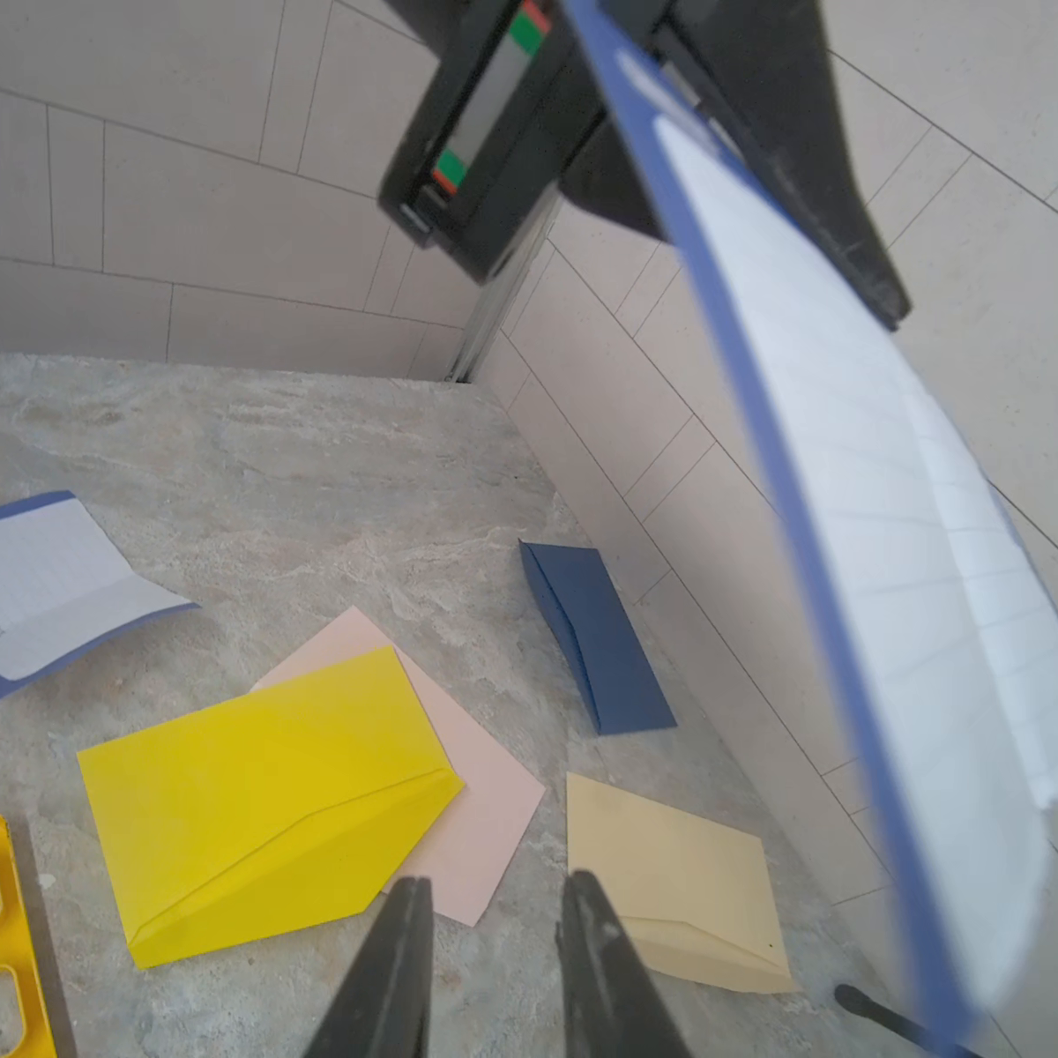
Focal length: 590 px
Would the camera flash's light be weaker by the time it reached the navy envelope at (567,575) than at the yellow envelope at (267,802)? yes
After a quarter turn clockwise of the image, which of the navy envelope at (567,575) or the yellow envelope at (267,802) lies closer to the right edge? the navy envelope
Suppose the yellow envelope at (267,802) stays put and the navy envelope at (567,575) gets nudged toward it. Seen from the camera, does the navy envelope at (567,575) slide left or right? left
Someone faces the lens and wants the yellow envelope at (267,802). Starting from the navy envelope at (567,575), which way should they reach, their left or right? right
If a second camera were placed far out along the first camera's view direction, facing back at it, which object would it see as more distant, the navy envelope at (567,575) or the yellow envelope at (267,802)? the yellow envelope
